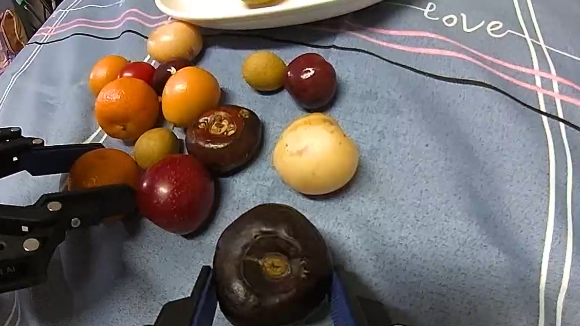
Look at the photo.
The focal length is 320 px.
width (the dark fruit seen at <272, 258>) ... 1.7 in
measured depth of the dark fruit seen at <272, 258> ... 4.3 in
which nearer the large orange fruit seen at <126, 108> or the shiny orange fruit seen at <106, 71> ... the large orange fruit
